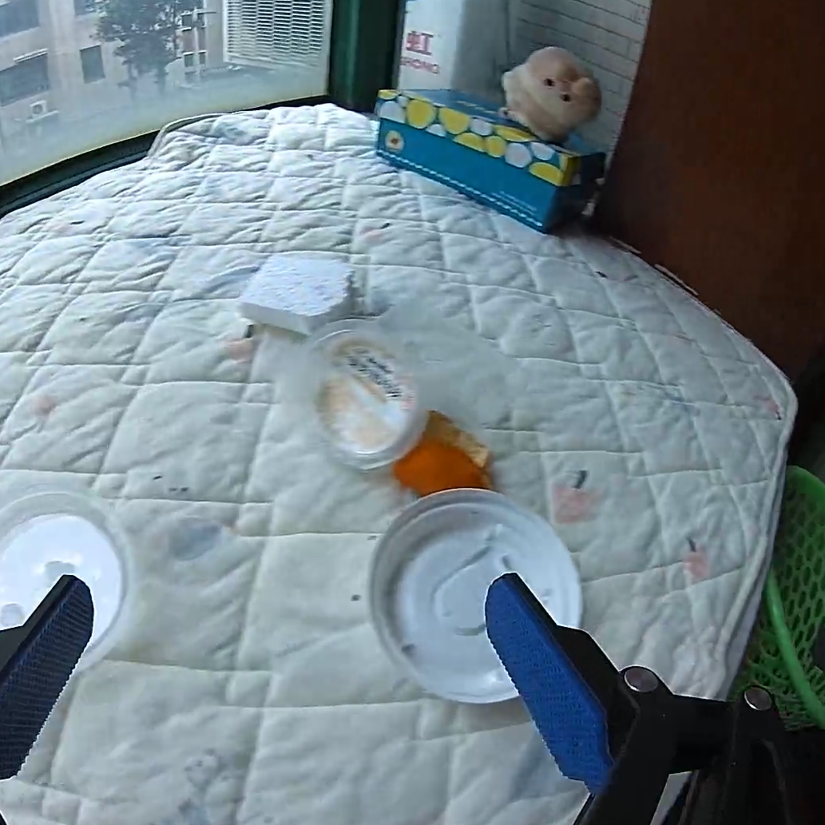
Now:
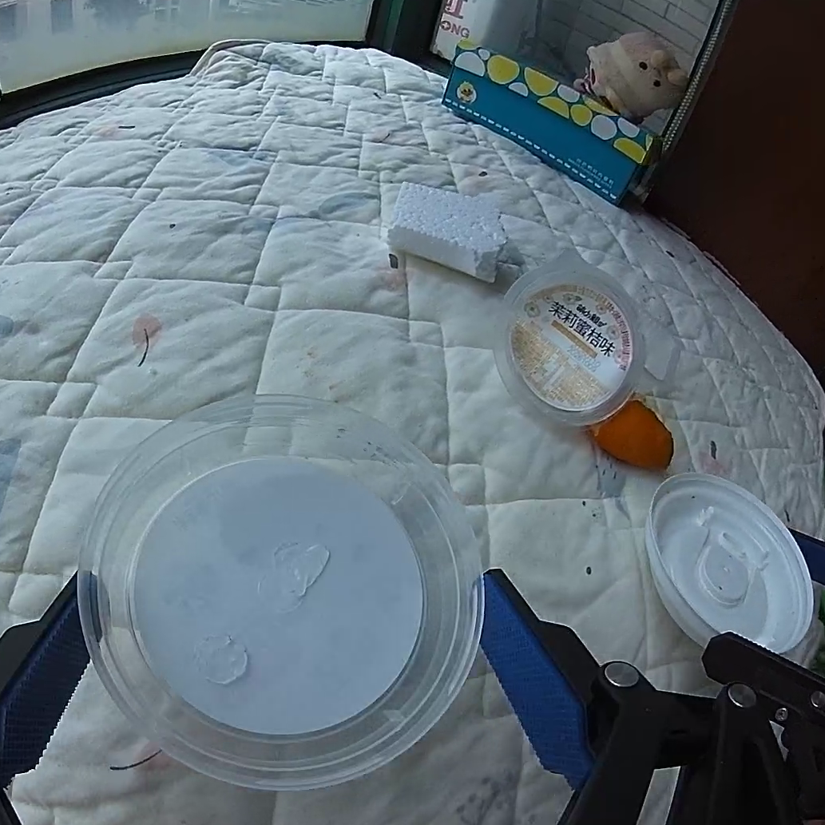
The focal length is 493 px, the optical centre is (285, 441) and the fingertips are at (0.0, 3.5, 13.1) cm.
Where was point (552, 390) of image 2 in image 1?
[348, 435]
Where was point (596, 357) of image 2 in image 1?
[386, 403]
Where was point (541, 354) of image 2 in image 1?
[343, 405]
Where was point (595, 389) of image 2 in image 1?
[384, 432]
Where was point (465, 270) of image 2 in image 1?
[304, 333]
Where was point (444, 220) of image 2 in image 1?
[290, 289]
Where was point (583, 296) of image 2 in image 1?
[369, 349]
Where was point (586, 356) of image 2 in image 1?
[378, 403]
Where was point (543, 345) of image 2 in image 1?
[346, 397]
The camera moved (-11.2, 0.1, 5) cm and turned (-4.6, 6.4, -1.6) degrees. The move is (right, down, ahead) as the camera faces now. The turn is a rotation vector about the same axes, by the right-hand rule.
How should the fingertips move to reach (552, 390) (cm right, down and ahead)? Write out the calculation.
In image 1: (348, 435)
Lens distortion: too large to triangulate
Depth by eye ≈ 19.1 cm
Right of the camera ≈ 11.6 cm
Down from the camera ≈ -2.3 cm
Offset = (right, down, depth) - fingertips = (11.6, -2.3, 19.1) - (0.0, 3.5, 13.1) = (11.6, -5.8, 6.0) cm
Between the fingers? no
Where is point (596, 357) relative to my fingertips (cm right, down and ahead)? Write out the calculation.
In image 1: (386, 403)
Lens distortion: too large to triangulate
Depth by eye ≈ 18.0 cm
Right of the camera ≈ 13.4 cm
Down from the camera ≈ -3.7 cm
Offset = (right, down, depth) - fingertips = (13.4, -3.7, 18.0) - (0.0, 3.5, 13.1) = (13.4, -7.2, 4.9) cm
Between the fingers? no
